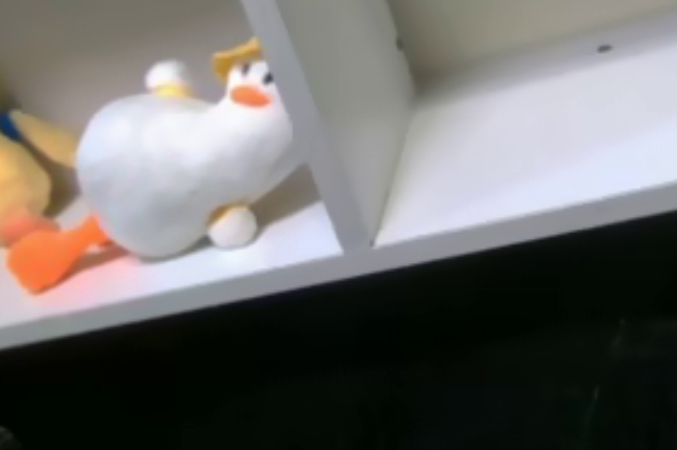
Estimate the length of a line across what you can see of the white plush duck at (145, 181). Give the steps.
Actual size ≈ 7.4 cm
Edge pixels: (124, 97), (164, 254)
Size in pixels = √((164 − 124)² + (254 − 97)²) = 162 px
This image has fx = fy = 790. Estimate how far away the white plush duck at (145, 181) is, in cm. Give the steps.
Depth = focal length × actual size ÷ size in pixels = 790 × 7.4 ÷ 162 = 36.1 cm
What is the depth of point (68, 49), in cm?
47.0
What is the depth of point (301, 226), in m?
0.36
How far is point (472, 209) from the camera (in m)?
0.32
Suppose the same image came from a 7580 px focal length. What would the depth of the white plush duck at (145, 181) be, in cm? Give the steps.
Depth = focal length × actual size ÷ size in pixels = 7580 × 7.4 ÷ 162 = 346.2 cm
